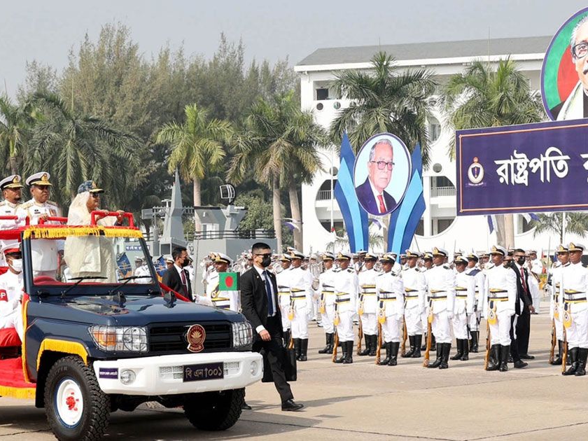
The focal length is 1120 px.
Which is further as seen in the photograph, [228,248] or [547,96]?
[228,248]

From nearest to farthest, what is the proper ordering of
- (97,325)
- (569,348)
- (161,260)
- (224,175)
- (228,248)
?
(97,325), (569,348), (161,260), (228,248), (224,175)

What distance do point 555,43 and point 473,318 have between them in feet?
41.9

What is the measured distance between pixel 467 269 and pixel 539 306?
17.3m

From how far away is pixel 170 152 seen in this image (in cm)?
7374

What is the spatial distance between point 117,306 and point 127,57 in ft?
236

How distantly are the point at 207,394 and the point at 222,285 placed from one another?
6.91 metres

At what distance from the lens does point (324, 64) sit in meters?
71.2

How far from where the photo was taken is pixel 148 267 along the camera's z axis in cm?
1144

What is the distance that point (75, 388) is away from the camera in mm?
9883

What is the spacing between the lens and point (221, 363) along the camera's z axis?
1004 centimetres

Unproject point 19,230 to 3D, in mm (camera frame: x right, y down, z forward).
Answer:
(-2644, 98, 10911)

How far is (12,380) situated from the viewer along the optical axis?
10645mm

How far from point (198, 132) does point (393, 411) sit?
153ft

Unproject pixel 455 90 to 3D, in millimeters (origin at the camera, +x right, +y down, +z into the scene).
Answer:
(6632, -5339, 45995)

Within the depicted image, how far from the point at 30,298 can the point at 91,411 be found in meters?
1.45

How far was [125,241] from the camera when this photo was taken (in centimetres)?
1376

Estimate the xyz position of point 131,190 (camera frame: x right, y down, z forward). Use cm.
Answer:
(-973, -183, 6772)

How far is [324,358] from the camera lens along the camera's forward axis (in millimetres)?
20352

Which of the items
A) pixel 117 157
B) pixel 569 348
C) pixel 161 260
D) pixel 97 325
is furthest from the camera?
pixel 117 157

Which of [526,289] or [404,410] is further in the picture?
[526,289]

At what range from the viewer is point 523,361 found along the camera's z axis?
18.6 m
